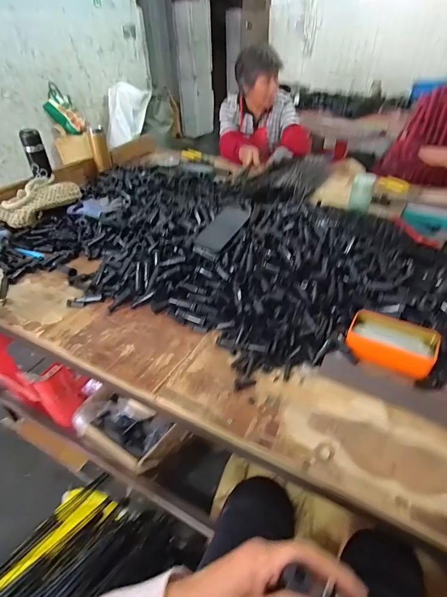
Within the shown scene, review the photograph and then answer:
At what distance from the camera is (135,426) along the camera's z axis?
3.674 feet

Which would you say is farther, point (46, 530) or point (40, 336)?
point (46, 530)

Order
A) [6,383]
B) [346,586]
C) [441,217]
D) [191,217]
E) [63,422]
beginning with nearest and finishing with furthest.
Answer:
[346,586]
[191,217]
[441,217]
[63,422]
[6,383]

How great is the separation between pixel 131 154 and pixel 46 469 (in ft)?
4.188

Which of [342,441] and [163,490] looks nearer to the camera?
[342,441]

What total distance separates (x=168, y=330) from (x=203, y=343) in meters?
0.082

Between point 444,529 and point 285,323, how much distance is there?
358 millimetres

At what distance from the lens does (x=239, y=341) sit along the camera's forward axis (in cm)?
64.7

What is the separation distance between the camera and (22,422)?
1308mm

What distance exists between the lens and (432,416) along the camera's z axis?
0.522m

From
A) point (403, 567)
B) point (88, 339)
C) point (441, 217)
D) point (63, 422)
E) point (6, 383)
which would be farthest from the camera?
point (6, 383)

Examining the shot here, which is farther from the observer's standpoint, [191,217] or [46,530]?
[46,530]

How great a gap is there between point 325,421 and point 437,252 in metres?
0.567

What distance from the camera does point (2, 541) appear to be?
104.4cm

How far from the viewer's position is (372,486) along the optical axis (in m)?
0.448

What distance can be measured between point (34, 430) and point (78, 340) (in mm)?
840

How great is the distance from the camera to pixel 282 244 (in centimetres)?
75.4

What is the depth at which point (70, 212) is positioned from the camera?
1.003 m

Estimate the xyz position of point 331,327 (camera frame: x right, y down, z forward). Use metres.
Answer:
(0.210, 0.056, 0.656)

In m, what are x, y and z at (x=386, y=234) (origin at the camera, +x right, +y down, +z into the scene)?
(0.410, -0.160, 0.856)

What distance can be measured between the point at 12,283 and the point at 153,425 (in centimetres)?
59.4

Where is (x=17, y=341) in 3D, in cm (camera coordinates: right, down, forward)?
(-69.8, 14.7, 114.9)

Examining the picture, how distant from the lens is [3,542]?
104.2cm
